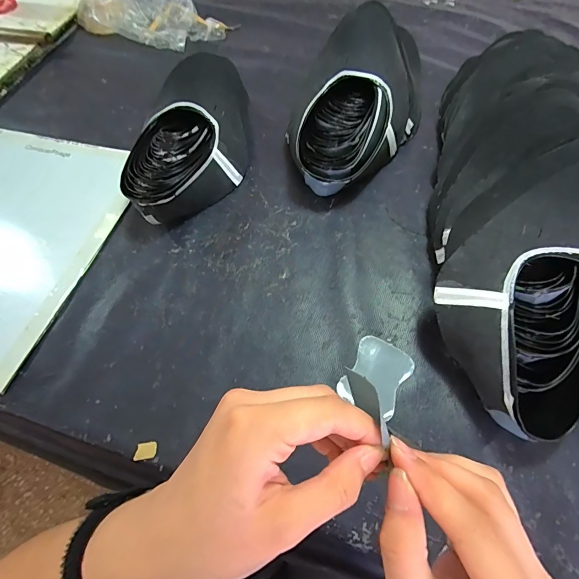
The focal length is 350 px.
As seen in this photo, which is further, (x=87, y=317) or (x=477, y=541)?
(x=87, y=317)

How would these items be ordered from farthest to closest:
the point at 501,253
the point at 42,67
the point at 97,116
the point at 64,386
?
the point at 42,67
the point at 97,116
the point at 64,386
the point at 501,253

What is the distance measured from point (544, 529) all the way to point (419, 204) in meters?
0.364

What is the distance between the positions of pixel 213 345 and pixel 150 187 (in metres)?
0.207

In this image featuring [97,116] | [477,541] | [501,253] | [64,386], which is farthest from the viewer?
[97,116]

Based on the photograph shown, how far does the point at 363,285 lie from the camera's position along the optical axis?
413mm

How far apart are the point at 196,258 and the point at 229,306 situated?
84 mm

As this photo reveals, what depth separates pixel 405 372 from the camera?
1.193 feet

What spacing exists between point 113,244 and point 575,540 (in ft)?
1.880

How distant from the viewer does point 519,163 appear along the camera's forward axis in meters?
0.344

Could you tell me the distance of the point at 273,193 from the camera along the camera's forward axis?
49.4 centimetres

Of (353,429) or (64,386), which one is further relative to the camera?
(64,386)

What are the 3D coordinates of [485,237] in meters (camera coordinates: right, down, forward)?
(0.186, -0.049, 0.334)

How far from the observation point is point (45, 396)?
372mm

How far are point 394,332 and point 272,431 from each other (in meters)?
0.270

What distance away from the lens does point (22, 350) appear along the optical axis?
15.41 inches

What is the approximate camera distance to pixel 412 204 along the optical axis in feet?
1.549

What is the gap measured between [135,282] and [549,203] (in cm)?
44.9

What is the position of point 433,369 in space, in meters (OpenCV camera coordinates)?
(0.149, 0.083, 0.365)

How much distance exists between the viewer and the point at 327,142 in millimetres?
457

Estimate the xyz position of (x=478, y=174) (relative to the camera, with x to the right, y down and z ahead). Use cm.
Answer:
(19.9, -12.2, 37.2)

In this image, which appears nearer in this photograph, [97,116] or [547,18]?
[97,116]

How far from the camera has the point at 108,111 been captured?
616 mm
